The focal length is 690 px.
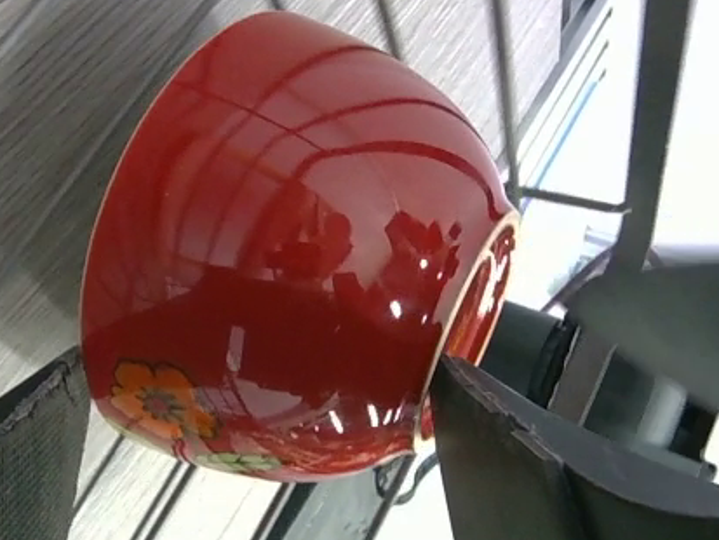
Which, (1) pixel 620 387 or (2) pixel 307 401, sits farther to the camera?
(1) pixel 620 387

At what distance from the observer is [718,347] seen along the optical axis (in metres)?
0.168

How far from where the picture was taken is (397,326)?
0.128m

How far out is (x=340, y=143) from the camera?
0.129 meters

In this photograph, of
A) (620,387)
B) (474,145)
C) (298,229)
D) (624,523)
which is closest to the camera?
(624,523)

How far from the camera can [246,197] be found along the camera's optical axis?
0.123 m

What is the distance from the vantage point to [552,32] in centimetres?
45.7

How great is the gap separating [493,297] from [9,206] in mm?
114

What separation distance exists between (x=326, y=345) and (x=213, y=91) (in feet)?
0.174

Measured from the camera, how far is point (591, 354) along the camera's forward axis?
1.251 ft

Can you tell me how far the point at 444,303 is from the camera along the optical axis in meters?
0.132

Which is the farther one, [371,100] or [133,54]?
[133,54]

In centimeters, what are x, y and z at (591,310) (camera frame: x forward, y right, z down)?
(16.8, 5.4, 1.0)

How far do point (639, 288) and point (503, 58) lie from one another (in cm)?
26.6

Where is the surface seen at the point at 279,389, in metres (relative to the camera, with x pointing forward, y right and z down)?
(0.126, -0.015, 0.022)

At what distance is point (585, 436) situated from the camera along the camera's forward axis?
0.098 m

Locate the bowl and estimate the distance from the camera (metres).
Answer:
(282, 241), 0.122 metres

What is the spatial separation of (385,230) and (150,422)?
0.061m
